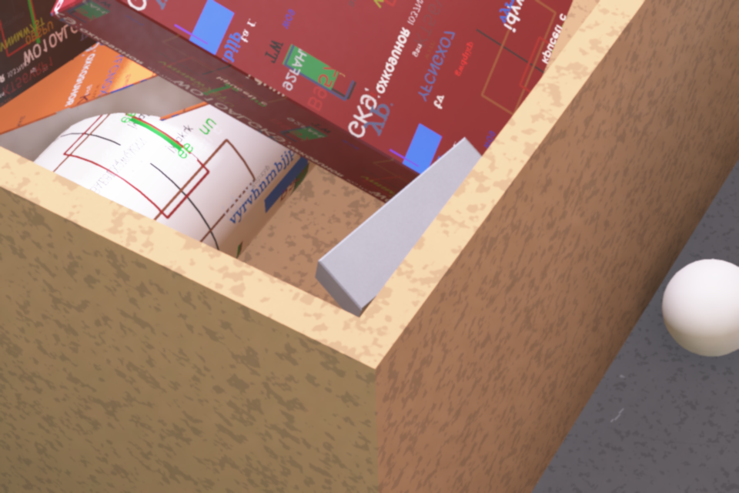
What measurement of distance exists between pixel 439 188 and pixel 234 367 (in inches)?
5.42

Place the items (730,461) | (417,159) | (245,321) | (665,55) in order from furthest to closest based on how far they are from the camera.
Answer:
(730,461) → (417,159) → (665,55) → (245,321)

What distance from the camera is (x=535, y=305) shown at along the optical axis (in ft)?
1.69

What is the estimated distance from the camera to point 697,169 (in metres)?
0.66

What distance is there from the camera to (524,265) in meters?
0.48

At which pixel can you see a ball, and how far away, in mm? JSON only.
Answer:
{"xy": [703, 307], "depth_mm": 640}

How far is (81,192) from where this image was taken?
0.44 metres

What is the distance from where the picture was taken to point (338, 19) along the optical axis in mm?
565

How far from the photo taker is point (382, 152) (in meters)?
0.57

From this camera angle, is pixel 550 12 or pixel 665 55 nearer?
pixel 665 55

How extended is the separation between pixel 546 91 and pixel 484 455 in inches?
5.44

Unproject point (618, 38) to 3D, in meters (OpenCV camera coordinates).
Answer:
(0.074, -0.062, 0.474)

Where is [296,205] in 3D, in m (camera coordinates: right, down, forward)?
(-0.033, -0.019, 0.721)

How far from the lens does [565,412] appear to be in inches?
24.56

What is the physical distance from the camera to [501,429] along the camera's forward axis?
54.2 cm

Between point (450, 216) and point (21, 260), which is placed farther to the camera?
point (21, 260)

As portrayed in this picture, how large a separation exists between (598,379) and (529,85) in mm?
131

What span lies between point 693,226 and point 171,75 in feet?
0.83
